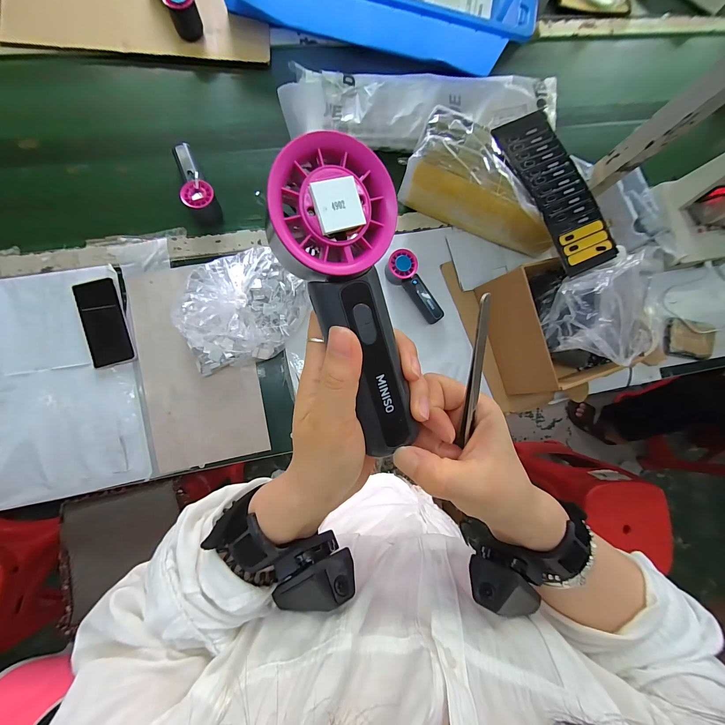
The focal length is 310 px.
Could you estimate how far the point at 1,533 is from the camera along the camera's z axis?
75.8cm

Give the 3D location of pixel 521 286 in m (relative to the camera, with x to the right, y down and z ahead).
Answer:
(0.299, -0.142, 0.579)

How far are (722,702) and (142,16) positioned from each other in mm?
1212

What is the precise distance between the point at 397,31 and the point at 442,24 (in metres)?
0.093

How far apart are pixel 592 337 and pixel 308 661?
573 millimetres

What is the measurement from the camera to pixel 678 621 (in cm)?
23.3

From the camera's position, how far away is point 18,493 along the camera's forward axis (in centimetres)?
54.5

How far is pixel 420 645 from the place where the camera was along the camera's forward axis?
0.191 metres

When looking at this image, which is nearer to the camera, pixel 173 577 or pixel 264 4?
pixel 173 577

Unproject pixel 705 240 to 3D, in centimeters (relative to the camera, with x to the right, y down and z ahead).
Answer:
(74.0, -26.3, 66.5)

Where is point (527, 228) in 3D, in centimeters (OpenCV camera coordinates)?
(30.2, -24.6, 56.5)

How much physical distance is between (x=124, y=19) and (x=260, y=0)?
272 mm

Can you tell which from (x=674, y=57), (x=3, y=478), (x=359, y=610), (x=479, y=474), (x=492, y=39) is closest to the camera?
(x=479, y=474)

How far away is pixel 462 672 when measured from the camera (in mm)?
183

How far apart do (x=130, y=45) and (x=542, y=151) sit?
0.823 meters

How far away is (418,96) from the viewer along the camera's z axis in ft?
2.038

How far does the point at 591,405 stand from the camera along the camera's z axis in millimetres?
1377

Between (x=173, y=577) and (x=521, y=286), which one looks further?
(x=521, y=286)

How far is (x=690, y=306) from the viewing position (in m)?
0.716

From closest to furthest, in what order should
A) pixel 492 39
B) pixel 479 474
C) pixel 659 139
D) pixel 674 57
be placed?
pixel 479 474, pixel 659 139, pixel 492 39, pixel 674 57

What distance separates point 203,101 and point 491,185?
2.151 feet

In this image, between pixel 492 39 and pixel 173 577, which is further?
pixel 492 39

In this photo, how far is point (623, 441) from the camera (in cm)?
138.0
